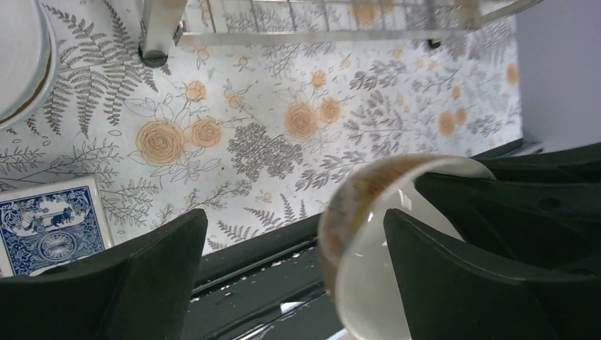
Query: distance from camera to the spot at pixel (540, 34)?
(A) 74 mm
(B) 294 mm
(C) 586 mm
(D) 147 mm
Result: C
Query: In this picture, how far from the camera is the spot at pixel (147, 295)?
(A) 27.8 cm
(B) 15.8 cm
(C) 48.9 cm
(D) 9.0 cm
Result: D
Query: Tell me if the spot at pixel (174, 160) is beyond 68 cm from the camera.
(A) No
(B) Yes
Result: A
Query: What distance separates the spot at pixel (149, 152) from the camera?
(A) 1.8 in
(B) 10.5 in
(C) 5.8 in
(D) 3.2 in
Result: B
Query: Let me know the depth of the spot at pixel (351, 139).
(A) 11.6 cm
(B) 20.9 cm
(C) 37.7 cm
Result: C
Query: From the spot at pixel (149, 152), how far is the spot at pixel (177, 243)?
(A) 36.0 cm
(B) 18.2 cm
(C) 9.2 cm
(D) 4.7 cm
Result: B
